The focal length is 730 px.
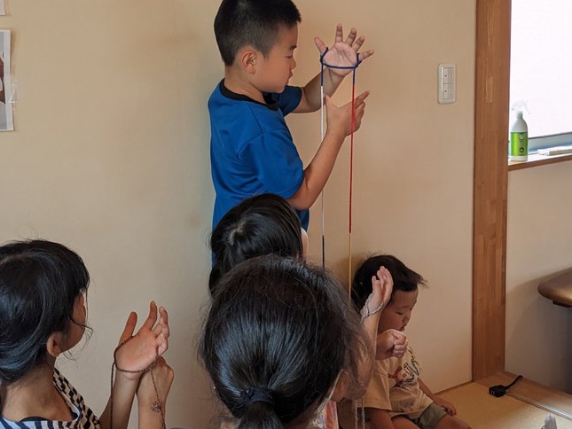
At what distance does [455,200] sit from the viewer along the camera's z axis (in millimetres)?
2078

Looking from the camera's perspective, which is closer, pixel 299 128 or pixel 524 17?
pixel 299 128

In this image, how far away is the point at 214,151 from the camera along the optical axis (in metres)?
1.55

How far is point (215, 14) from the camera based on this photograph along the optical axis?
5.13ft

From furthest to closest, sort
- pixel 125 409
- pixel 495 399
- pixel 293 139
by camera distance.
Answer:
1. pixel 495 399
2. pixel 293 139
3. pixel 125 409

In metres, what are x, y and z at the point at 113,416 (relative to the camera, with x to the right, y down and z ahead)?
(-0.30, 0.35, 1.26)

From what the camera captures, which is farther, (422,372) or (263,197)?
(422,372)

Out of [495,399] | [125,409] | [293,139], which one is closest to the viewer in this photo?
[125,409]

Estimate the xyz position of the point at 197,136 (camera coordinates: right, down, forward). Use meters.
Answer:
(-0.20, -0.17, 1.60)

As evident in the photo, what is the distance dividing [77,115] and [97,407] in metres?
0.62

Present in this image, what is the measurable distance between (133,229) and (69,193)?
0.16 m

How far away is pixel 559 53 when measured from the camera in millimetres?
2481

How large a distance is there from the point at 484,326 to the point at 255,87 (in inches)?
44.4

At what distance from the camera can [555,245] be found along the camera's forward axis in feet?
7.89

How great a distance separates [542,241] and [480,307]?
0.35 meters

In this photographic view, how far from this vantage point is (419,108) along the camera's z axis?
1944mm

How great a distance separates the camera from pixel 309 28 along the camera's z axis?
1.72 meters

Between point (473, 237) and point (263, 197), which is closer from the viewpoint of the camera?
point (263, 197)

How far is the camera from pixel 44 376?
3.63 ft

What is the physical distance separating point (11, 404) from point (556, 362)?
1969 millimetres

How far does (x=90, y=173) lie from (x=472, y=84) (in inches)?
43.9

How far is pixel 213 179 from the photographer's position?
157 centimetres

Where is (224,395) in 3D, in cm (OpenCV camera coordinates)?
(-8, 23, 92)
